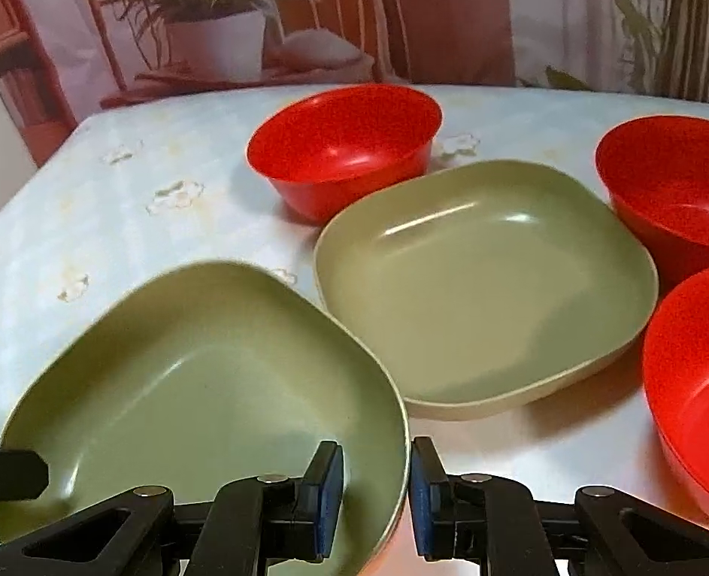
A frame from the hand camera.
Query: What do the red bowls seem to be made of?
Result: Shiny plastic
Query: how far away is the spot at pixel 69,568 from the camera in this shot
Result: about 6.0 centimeters
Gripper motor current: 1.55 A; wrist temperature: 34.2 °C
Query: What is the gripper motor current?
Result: The gripper motor current is 1.55 A.
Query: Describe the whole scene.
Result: A black gripper is holding the rim of a shallow olive-green dish above a table with a pale patterned cloth. Another dish like it rests on the table, with red bowls around it. Behind the table is a backdrop showing a potted plant and reddish furniture or drapery.
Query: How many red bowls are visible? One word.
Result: Three
